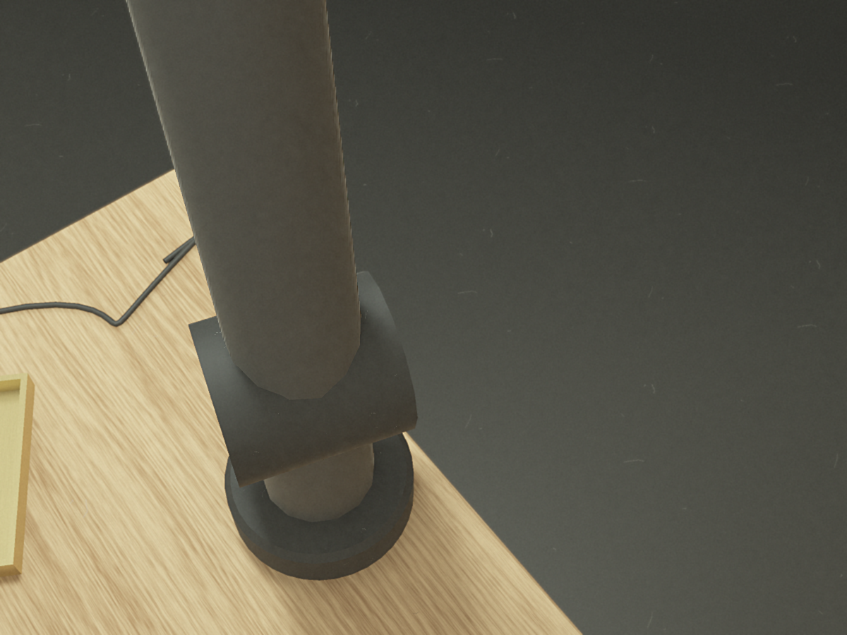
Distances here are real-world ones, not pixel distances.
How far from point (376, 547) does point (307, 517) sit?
0.141ft

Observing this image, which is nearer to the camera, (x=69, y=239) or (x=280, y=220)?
(x=280, y=220)

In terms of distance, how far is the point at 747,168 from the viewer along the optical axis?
166.4cm

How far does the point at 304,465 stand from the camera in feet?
1.729

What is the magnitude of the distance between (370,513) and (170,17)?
13.78 inches

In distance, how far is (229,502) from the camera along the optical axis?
61.7 centimetres

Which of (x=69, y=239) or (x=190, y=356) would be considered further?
(x=69, y=239)

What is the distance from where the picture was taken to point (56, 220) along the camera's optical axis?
160.1cm

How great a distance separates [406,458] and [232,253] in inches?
9.75

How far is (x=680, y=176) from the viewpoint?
5.427 ft

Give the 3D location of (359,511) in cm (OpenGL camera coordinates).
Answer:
(-3.6, -11.0, -61.1)

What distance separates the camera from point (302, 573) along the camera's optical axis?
24.14 inches

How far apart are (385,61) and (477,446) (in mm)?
726

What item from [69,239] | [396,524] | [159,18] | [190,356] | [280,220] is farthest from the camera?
[69,239]

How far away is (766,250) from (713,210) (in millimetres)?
100

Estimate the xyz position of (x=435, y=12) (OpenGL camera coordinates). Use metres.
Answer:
(0.020, 0.528, -1.857)

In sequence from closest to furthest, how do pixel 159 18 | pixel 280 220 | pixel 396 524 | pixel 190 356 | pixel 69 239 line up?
1. pixel 159 18
2. pixel 280 220
3. pixel 396 524
4. pixel 190 356
5. pixel 69 239

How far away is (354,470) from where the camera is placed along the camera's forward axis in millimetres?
574

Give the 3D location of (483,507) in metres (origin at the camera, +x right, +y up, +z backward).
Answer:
(0.076, -0.239, -1.351)

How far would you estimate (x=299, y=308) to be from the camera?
1.454 ft

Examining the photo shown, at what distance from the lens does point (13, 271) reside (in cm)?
74.5

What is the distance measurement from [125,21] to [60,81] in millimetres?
168
